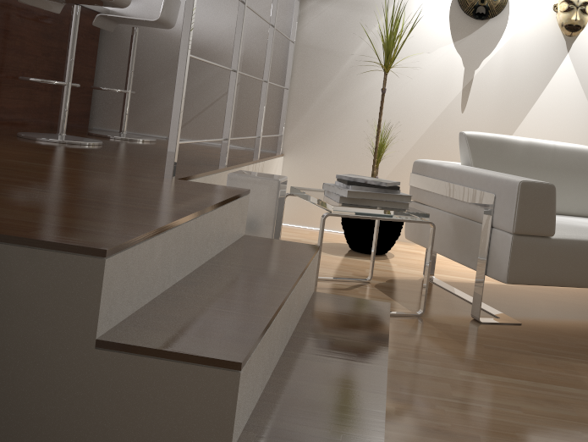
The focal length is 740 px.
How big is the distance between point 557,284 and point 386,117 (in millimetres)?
2037

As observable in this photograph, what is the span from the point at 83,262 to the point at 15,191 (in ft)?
1.98

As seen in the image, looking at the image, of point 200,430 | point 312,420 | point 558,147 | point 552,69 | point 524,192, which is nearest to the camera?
point 200,430

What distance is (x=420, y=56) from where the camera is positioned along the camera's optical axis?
4.53m

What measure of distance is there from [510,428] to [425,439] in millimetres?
265

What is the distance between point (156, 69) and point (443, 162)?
7.43 feet

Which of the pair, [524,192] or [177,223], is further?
[524,192]

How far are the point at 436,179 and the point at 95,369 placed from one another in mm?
2266

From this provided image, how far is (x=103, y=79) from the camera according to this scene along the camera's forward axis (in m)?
4.84

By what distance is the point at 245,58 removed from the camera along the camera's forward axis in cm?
469

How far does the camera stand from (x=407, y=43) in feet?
14.9

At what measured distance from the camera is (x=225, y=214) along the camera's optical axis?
2130mm

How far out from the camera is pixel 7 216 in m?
1.46

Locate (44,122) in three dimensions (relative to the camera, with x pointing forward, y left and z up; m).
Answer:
(4.21, 1.41, 0.56)

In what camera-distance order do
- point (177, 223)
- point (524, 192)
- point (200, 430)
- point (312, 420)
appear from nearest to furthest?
point (200, 430), point (312, 420), point (177, 223), point (524, 192)

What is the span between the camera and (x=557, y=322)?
3.09 meters

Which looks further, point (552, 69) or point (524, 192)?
point (552, 69)

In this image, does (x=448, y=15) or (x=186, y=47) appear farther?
(x=448, y=15)

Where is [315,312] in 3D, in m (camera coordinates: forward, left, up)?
(2.21, -0.07, -0.26)

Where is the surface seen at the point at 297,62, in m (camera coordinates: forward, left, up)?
(4.65, -0.02, 1.01)

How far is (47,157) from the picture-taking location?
268 centimetres

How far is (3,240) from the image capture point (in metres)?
1.29

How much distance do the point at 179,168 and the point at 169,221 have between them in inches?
50.8
